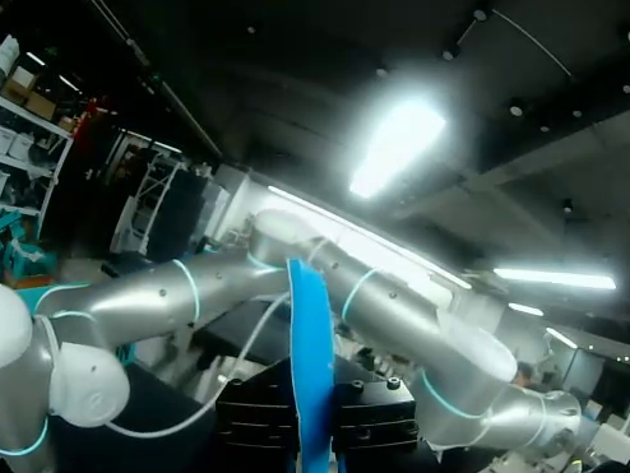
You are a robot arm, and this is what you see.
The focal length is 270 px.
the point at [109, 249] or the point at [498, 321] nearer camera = The point at [109, 249].
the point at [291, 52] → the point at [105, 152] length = 385 cm.
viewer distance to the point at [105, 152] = 373 cm.
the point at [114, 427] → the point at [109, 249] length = 475 cm.
